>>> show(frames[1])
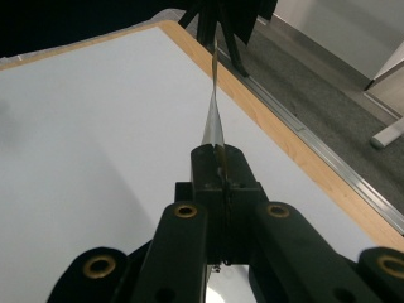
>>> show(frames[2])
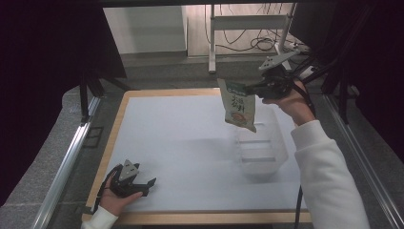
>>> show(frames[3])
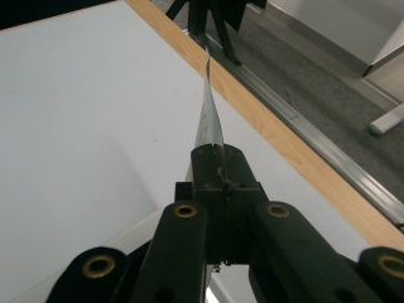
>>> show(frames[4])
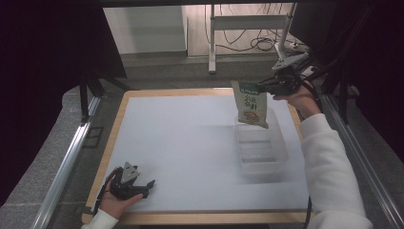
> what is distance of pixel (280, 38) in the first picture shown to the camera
181.4 cm
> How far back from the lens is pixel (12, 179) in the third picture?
32.3 cm
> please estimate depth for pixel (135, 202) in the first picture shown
37.4 cm
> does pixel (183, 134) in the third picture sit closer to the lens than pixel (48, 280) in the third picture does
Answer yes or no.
no
